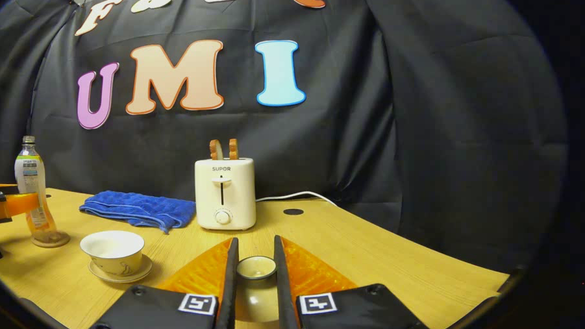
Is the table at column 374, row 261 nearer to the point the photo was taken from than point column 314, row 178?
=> yep
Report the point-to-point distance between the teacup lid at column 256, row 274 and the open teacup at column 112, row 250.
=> 25.3 centimetres
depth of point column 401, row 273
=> 24.4 centimetres
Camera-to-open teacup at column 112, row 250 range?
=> 19.0 centimetres
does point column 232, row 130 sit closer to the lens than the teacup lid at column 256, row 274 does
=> nope
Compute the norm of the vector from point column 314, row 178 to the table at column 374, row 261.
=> 54.4 centimetres
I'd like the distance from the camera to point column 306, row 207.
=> 69.1 centimetres
